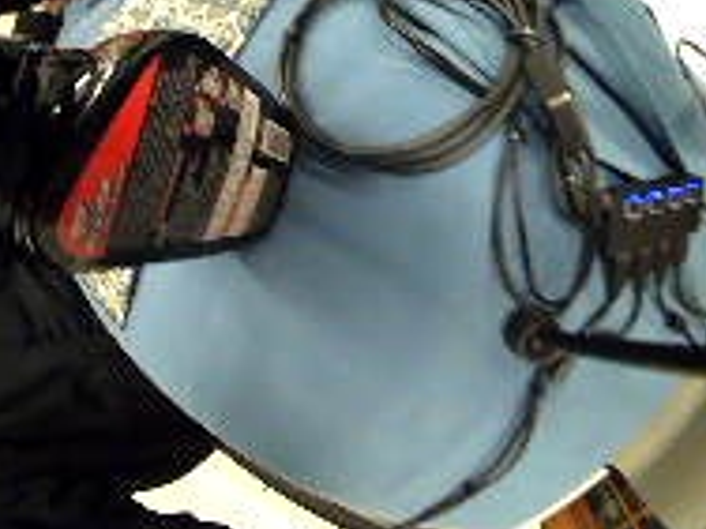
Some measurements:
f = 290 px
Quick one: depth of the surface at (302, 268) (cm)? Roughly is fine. 20cm
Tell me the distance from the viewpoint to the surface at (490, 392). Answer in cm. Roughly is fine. 20cm
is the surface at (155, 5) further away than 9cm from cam yes
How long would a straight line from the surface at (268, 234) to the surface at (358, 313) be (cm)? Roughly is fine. 8cm
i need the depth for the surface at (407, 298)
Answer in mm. 196mm
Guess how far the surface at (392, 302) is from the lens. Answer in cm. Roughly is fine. 20cm
